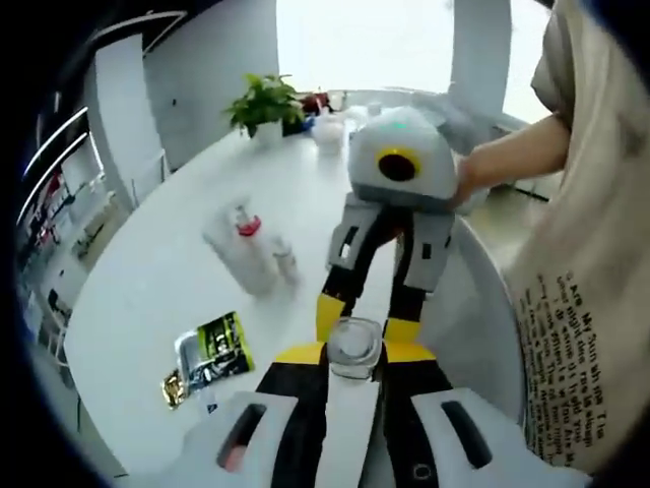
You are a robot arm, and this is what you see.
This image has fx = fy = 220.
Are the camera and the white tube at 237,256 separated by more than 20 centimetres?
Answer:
yes
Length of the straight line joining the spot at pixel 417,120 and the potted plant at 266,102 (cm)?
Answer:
93.2 centimetres
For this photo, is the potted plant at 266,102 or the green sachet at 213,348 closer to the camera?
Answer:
the green sachet
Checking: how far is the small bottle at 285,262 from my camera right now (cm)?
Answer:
33.6 centimetres
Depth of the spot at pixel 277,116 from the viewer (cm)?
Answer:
77.1 centimetres
